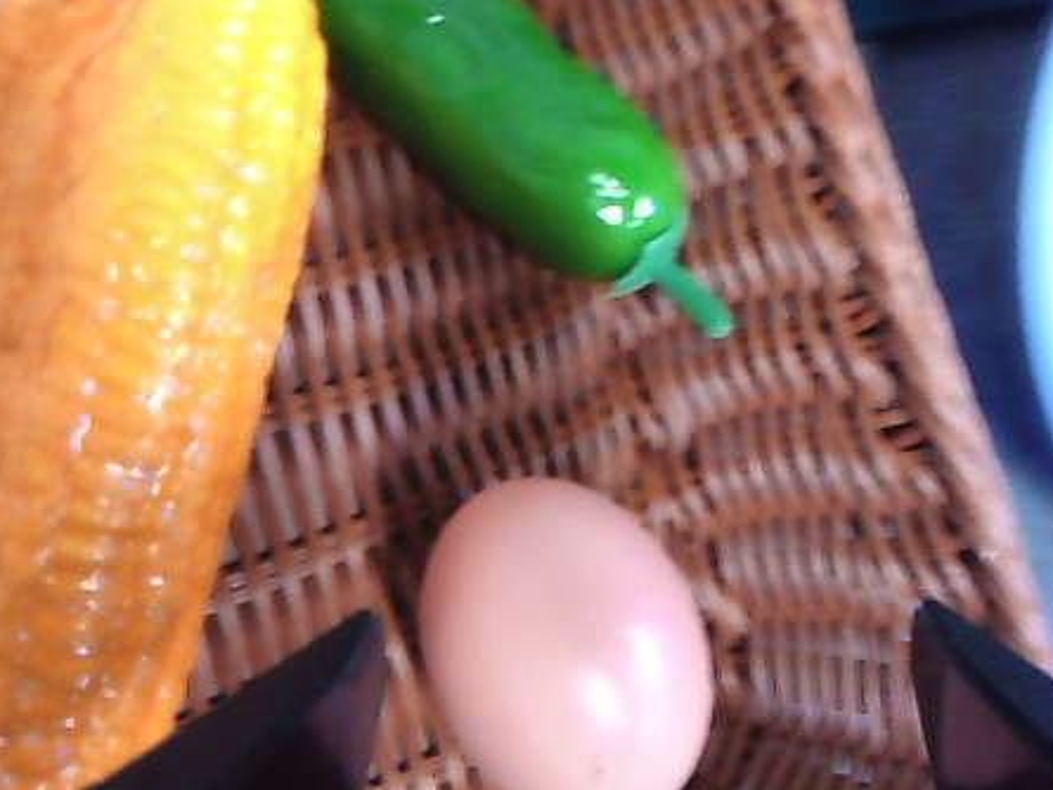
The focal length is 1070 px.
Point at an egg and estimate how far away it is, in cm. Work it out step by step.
Position in the image: (566, 651)
Edges: (431, 688), (704, 620)
Size in pixels = √((704 − 431)² + (688 − 620)²) = 281 px
True size ≈ 4.4 cm
Distance = focal length × true size ÷ size in pixels = 1070 × 4.4 ÷ 281 = 16.8 cm
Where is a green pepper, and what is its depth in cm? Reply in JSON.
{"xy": [481, 57], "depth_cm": 17.7}
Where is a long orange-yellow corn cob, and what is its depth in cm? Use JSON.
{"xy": [93, 353], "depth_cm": 12.8}
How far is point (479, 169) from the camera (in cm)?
18.0
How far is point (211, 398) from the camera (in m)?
0.139
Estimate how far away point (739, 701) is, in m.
0.224
